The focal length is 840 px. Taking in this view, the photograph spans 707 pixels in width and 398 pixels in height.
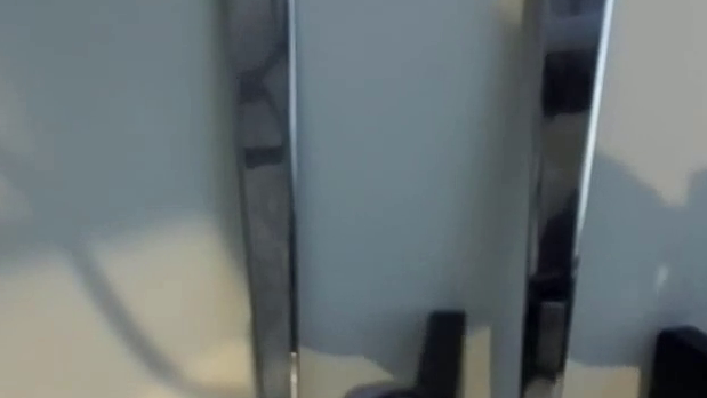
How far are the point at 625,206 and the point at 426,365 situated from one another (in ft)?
0.16

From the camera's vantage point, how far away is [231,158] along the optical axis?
0.17 metres

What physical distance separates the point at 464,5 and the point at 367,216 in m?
0.04

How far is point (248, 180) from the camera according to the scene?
0.538 feet

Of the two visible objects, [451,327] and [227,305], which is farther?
[227,305]

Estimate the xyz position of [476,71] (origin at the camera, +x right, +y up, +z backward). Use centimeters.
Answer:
(2.2, 2.3, -15.3)

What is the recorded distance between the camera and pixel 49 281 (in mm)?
180

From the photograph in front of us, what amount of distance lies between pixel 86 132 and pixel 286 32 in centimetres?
4.6

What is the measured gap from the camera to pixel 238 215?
16.9 centimetres

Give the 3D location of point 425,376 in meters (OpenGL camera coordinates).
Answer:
(0.012, -0.030, -0.140)

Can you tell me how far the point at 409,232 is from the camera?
0.16 m

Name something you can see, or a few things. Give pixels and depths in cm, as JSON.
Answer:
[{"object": "spoon handle", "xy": [262, 122], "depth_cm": 16.0}, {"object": "fork handle", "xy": [572, 77], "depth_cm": 14.7}]

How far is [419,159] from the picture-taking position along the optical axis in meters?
0.16

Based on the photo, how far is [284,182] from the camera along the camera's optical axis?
16.2 centimetres

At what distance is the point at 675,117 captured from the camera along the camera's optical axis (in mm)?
149

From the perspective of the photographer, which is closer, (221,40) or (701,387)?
(701,387)

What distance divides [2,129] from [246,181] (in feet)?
0.17
